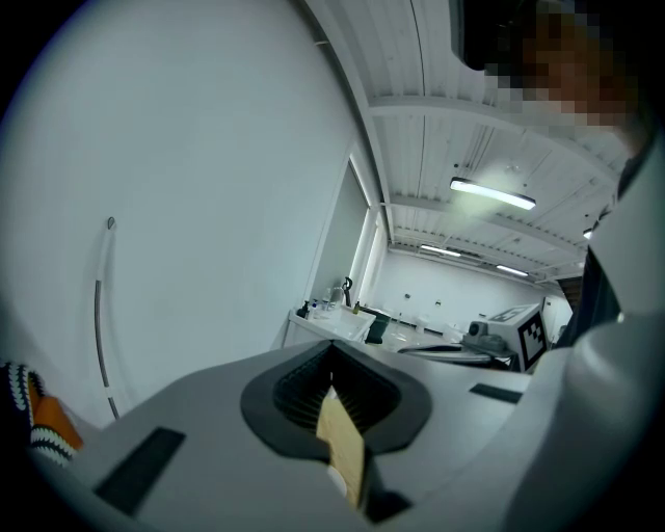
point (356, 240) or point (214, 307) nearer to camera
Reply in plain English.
That would be point (214, 307).
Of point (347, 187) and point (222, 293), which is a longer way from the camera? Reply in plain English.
That would be point (347, 187).
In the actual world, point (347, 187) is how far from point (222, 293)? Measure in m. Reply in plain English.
Somewhere around 1.72 metres.
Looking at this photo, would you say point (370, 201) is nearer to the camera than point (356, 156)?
No
